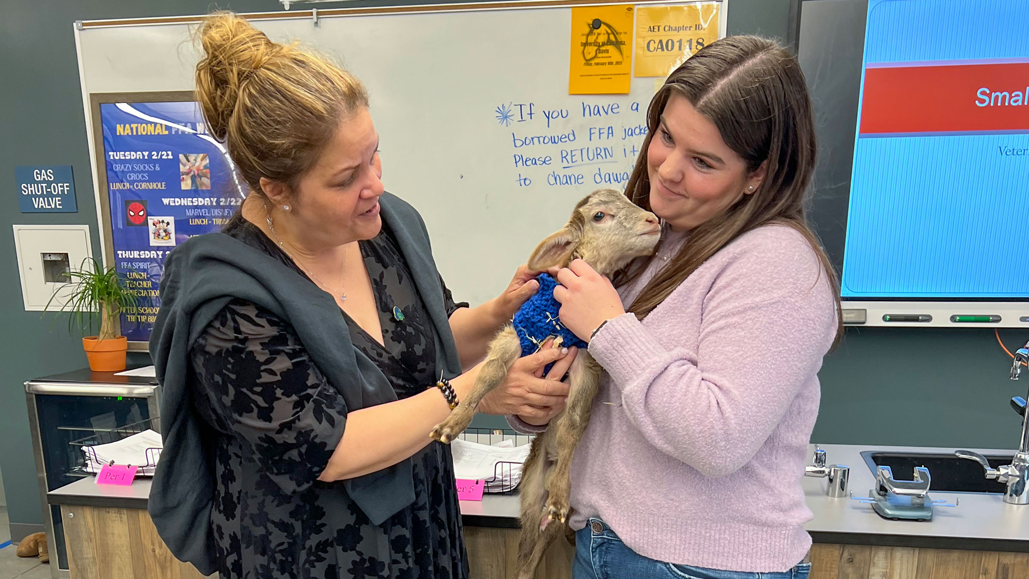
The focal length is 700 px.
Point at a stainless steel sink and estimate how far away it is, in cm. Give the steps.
Position in the image: (940, 469)
Opposite edges: (862, 456), (1006, 485)
Apparent size = √((1006 - 862)² + (485 - 456)²) = 147 px
Real size ≈ 37.5 cm
Depth = focal length × real size / apparent size = 700 × 37.5 / 147 = 178.6 cm
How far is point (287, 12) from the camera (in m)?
2.45
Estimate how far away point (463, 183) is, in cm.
249.0
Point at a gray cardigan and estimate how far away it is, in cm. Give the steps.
Position in the image: (324, 344)
Opposite edges: (148, 508), (410, 208)
Apparent size = √((410 - 148)² + (508 - 208)²) = 398 px
Real size ≈ 63.2 cm
Depth = focal length × real size / apparent size = 700 × 63.2 / 398 = 111.2 cm
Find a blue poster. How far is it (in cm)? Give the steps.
Position in the image: (162, 193)
Opposite edges: (143, 341), (172, 102)
Apparent size = √((172 - 143)² + (341 - 102)²) = 241 px
Real size ≈ 90.8 cm
Depth = focal length × real size / apparent size = 700 × 90.8 / 241 = 263.7 cm
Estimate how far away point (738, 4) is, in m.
2.28
